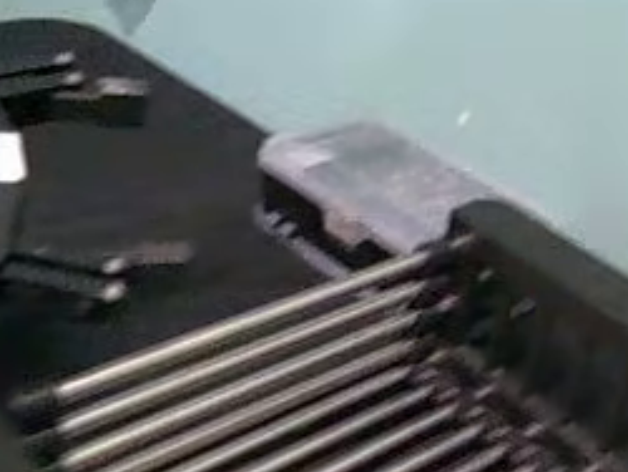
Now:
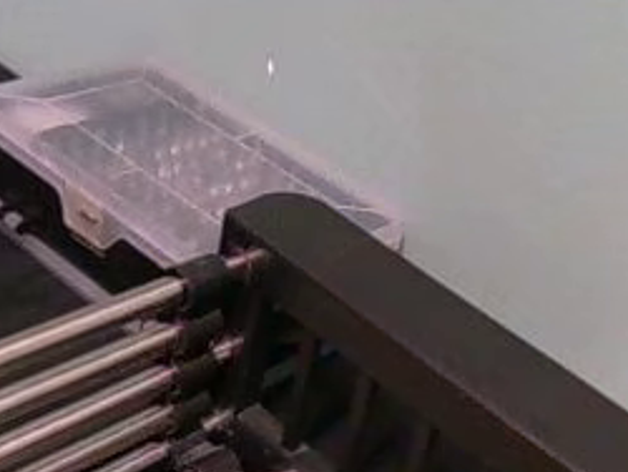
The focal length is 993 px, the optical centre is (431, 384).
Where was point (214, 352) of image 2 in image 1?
[440, 305]
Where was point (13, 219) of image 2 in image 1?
[287, 228]
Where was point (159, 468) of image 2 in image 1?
[402, 383]
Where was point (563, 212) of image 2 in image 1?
out of view
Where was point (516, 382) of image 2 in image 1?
out of view
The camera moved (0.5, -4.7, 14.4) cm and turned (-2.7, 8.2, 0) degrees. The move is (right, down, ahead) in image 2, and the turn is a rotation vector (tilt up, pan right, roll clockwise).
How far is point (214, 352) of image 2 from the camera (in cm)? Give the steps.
In image 1: (440, 305)
Lens distortion: small
With the camera's turn undone = (440, 305) rotated by (2.7, -8.2, 0) degrees = (297, 257)
Parallax in y = 257 − 352 = -95 px
Pixels from centre = 257 − 384 = -127 px
Depth = (focal length × move down − pixels from centre × move ahead) ÷ parallax = (993 × (-4.7) − (-127) × 14.4) ÷ (-95) = (-4667.1 − (-1828.8)) ÷ (-95) = -2838.3 ÷ (-95) = 29.9 cm
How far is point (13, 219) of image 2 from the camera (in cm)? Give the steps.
In image 1: (287, 228)
Lens distortion: small
With the camera's turn undone = (287, 228) rotated by (2.7, -8.2, 0) degrees = (136, 174)
Parallax in x = 136 − 13 = 123 px
Pixels from centre = 136 − 431 = -295 px
Depth = (focal length × move right − pixels from centre × move ahead) ÷ parallax = (993 × 0.5 − (-295) × 14.4) ÷ 123 = (496.5 − (-4248)) ÷ 123 = 4744.5 ÷ 123 = 38.6 cm
